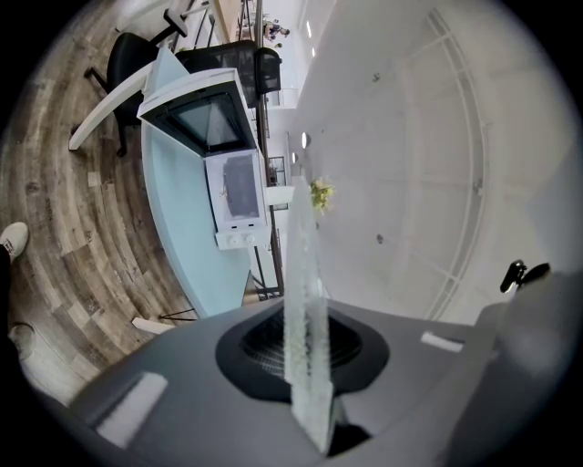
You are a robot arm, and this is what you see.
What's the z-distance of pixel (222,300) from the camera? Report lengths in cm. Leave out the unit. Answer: 56.4
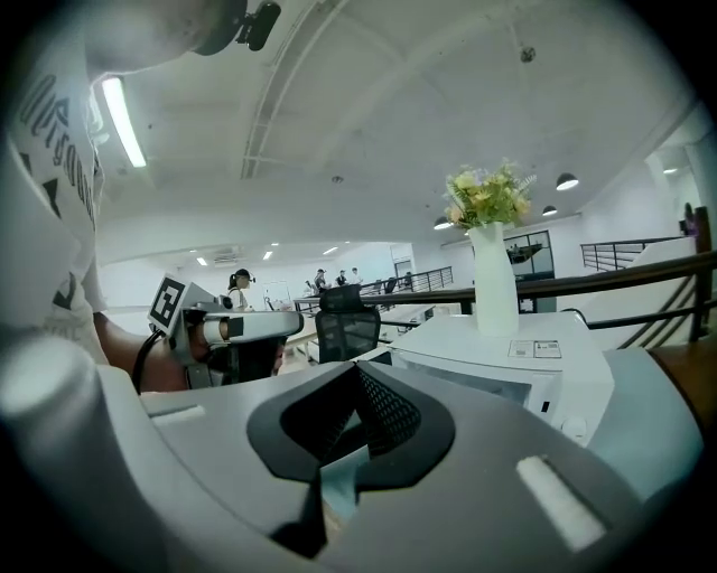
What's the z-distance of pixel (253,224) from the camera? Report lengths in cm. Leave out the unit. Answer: 290.9
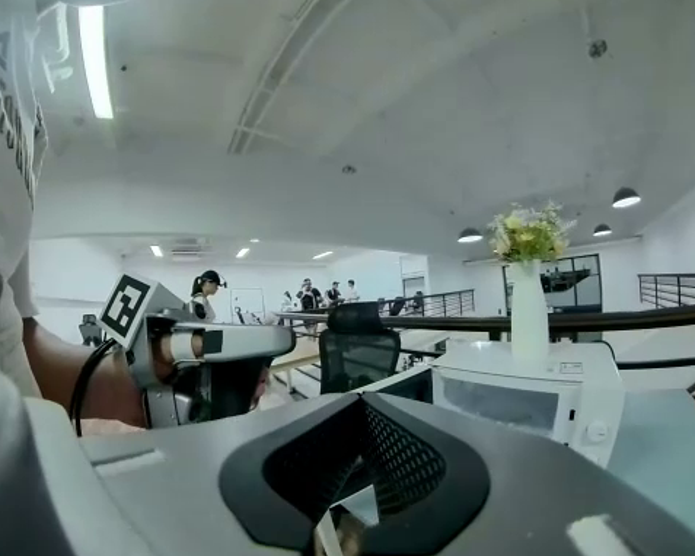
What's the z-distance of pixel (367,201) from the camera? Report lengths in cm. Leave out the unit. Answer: 398.7
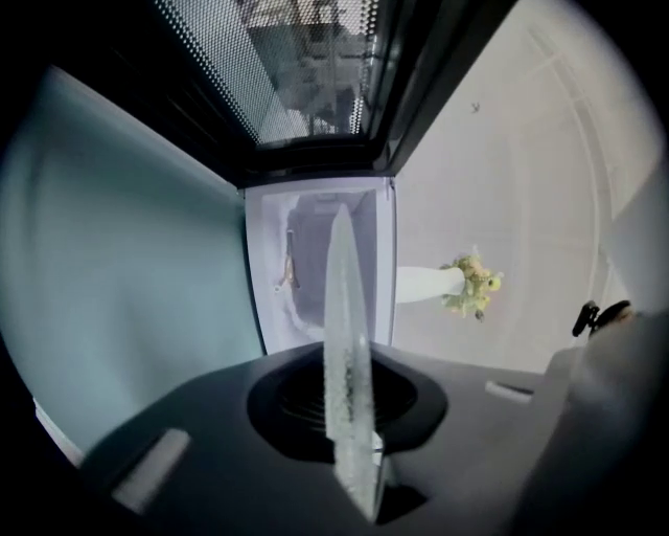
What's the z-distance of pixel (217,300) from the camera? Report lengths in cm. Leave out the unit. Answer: 17.7
